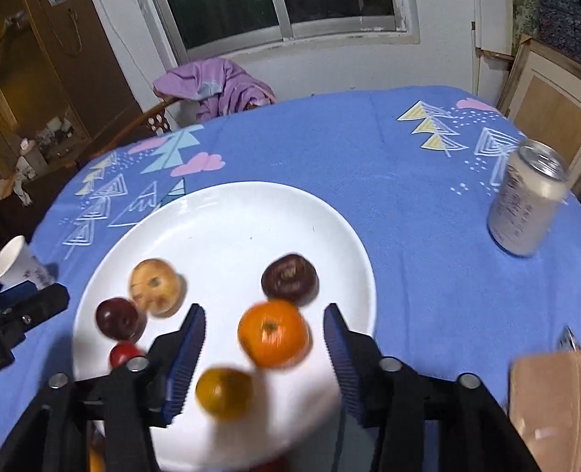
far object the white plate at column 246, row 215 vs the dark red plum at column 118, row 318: The white plate.
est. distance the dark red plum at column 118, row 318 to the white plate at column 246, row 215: 0.15 m.
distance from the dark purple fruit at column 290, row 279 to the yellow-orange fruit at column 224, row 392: 0.09 m.
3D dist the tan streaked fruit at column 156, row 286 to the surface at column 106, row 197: 0.30 m.
